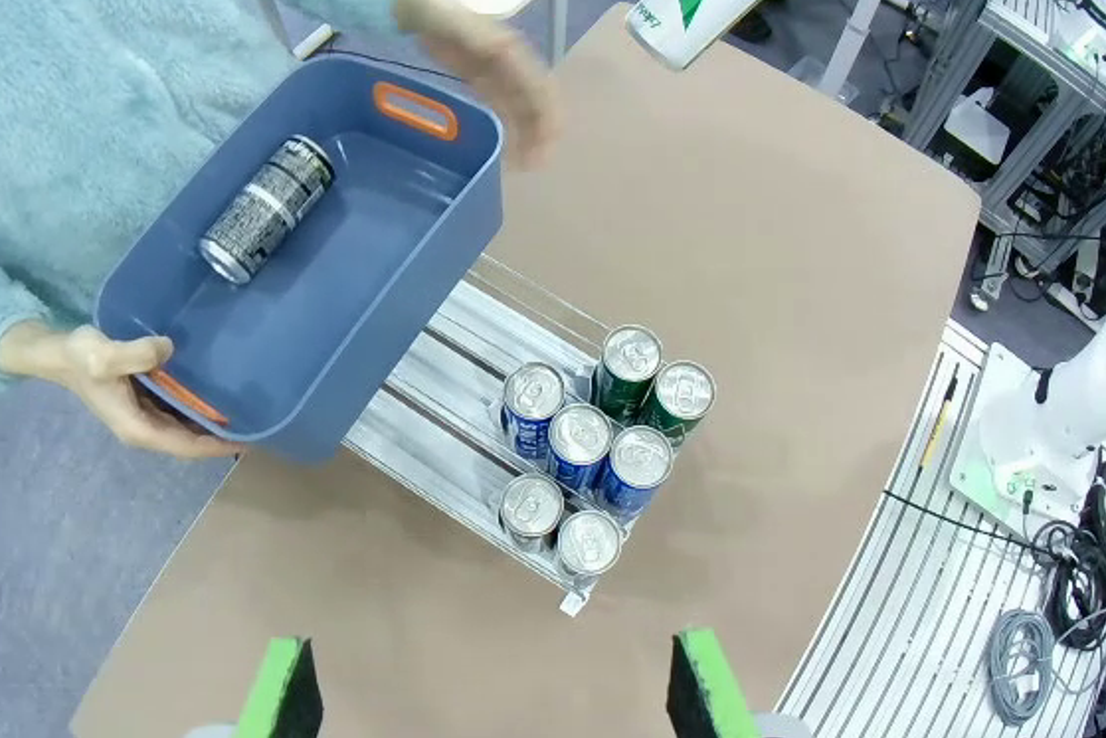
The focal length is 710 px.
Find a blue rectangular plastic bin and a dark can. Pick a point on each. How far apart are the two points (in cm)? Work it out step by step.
Blue rectangular plastic bin: pixel (287, 355), depth ≈ 54.6 cm
Dark can: pixel (578, 430), depth ≈ 56.7 cm
Gap in the image plane ≈ 23.8 cm
Depth gap = 56.7 − 54.6 = 2.1 cm
Distance = √(gap in the image plane² + depth gap²) = √(23.8² + 2.1²) = 23.9 cm
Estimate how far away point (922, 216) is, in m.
0.788
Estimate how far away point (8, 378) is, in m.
0.506
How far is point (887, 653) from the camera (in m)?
0.762
